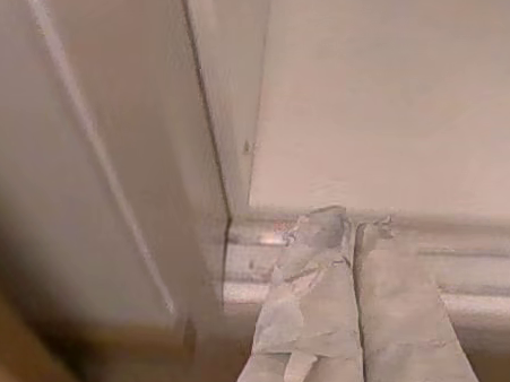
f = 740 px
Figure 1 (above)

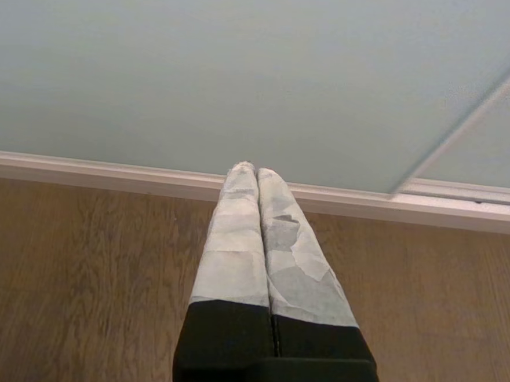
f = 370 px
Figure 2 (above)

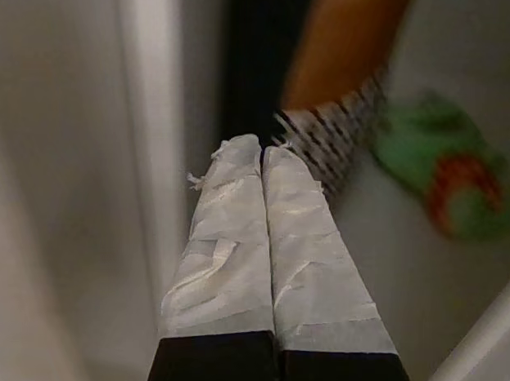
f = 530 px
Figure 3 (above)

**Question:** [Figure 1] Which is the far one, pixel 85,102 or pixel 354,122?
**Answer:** pixel 354,122

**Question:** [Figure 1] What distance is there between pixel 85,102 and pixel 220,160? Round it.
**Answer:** about 24 centimetres

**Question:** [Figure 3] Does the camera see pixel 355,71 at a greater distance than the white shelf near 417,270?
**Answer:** no

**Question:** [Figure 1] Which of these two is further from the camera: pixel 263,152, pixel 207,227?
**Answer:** pixel 263,152

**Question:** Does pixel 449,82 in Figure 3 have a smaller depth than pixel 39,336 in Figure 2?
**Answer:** no

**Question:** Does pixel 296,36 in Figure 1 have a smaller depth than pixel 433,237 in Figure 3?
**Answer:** no

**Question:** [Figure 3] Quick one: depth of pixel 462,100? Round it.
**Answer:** about 71 centimetres

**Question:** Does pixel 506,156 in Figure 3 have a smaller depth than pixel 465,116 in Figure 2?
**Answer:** no

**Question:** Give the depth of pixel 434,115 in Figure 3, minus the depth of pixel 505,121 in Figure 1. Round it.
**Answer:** -13 centimetres

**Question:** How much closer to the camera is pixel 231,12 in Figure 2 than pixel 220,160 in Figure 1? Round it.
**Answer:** 27 centimetres

